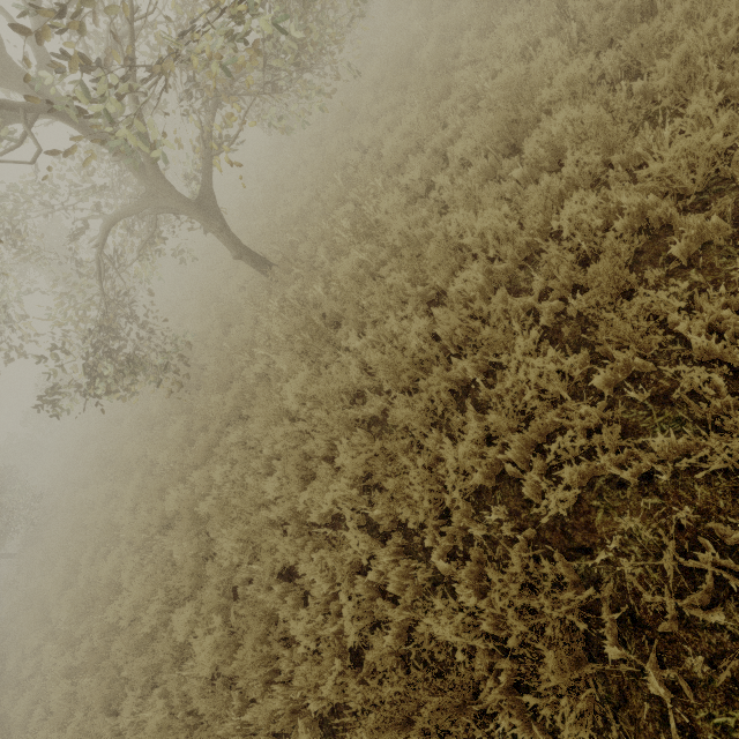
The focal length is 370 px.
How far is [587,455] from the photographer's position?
329 centimetres

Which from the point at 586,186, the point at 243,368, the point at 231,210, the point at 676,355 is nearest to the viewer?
the point at 676,355

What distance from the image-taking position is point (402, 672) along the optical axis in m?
3.27

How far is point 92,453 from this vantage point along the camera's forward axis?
16.5 metres

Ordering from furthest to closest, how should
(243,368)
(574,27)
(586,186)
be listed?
(243,368) > (574,27) > (586,186)

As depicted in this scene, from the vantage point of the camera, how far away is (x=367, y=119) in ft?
30.9

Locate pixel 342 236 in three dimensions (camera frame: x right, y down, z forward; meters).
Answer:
(-0.53, -2.60, 7.20)

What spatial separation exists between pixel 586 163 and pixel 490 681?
18.3ft

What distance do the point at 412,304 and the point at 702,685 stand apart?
4.41m

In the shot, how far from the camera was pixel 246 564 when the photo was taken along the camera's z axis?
559 cm

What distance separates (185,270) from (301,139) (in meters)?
9.72

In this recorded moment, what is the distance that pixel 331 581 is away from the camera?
4.52 meters

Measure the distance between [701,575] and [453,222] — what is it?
456 centimetres

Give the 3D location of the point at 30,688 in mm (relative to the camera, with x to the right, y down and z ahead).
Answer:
(-9208, 8674, 10039)

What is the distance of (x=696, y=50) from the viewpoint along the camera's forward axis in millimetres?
3525

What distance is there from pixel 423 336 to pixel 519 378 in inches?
64.1

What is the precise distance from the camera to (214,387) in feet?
29.8

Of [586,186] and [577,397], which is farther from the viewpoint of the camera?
[586,186]

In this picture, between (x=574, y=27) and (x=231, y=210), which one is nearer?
(x=574, y=27)

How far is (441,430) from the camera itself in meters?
4.48

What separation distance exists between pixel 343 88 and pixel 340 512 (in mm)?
13171

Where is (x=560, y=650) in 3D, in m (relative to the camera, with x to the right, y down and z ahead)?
(1.30, 1.92, 2.52)

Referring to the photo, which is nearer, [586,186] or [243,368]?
[586,186]
